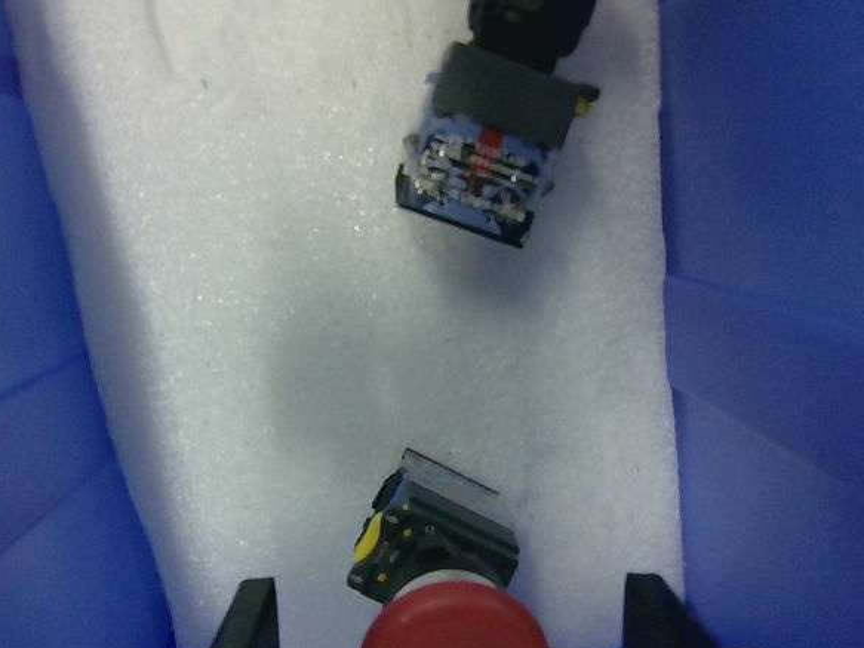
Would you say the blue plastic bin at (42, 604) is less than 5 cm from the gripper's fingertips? No
